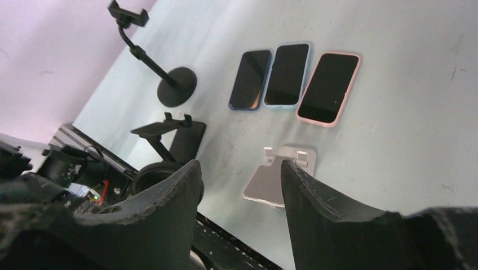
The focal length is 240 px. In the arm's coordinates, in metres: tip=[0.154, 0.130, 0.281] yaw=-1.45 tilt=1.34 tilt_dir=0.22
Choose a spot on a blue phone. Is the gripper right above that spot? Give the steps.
Blue phone: pixel (248, 88)
Where the gripper would land: (313, 214)
Error right in the picture ≈ -0.101 m
Error up in the picture ≈ 0.261 m
Picture right, in the arm's axes = (cos(yaw), sin(yaw)) = (cos(-1.45), sin(-1.45)) = (0.121, -0.993)
Picture up, in the arm's axes = (-sin(yaw), cos(yaw)) = (0.993, 0.121)
Move = error right × picture right + error up × picture up = -0.101 × (0.121, -0.993) + 0.261 × (0.993, 0.121) = (0.247, 0.132) m
Goal = tip + move = (0.154, 0.130) + (0.247, 0.132) = (0.401, 0.262) m
Length of the move = √(0.247² + 0.132²) = 0.280 m
Lined up (within 0.02 m)? 0.280 ≥ 0.02, so no
